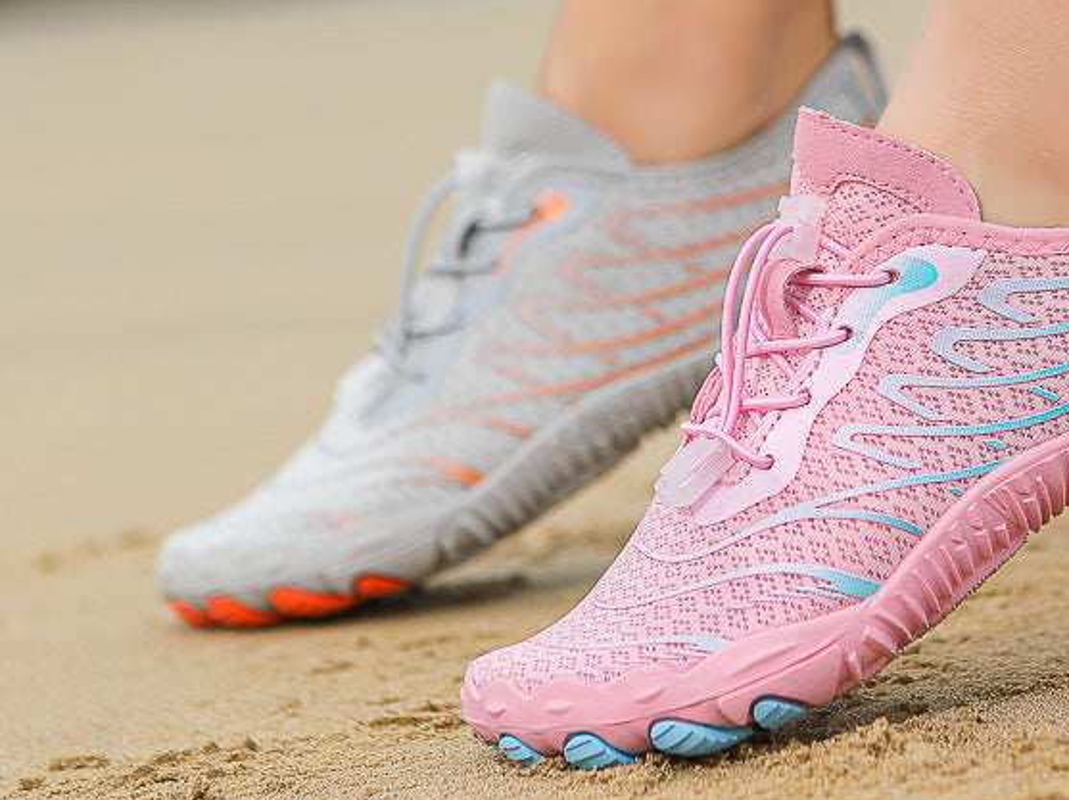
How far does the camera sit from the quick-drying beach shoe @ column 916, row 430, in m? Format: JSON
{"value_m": 0.732}
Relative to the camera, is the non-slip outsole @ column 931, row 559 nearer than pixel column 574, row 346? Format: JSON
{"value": true}
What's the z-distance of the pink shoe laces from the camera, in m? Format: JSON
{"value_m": 0.753}
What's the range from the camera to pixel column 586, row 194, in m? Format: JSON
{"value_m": 0.952}
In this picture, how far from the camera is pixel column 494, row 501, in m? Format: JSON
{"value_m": 0.929}
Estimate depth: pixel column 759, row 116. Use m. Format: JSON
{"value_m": 0.968}
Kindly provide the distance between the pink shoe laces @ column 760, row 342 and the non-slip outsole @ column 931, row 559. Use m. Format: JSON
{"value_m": 0.069}
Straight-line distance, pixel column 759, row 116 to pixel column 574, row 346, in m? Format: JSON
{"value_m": 0.094}
